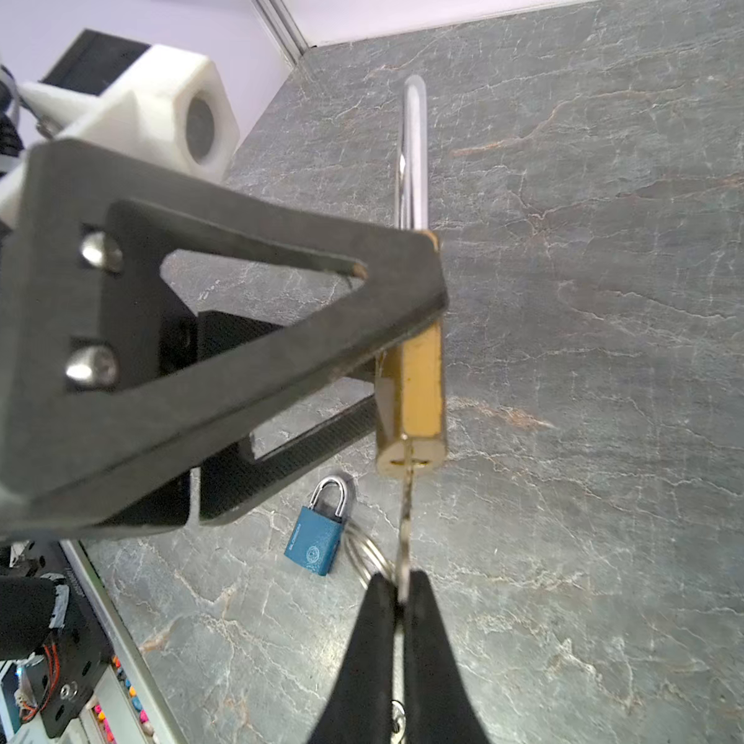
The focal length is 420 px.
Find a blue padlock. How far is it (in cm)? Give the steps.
Location: (312, 549)
Edge pixels: (299, 514), (342, 531)
Apparent size = sqrt((342 - 299)^2 + (531 - 514)^2) = 46 px
True size: about 3.5 cm
Distance = focal length * true size / apparent size = 420 * 3.5 / 46 = 32.0 cm
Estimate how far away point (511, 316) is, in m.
0.317
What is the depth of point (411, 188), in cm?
10.8
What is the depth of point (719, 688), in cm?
19.1
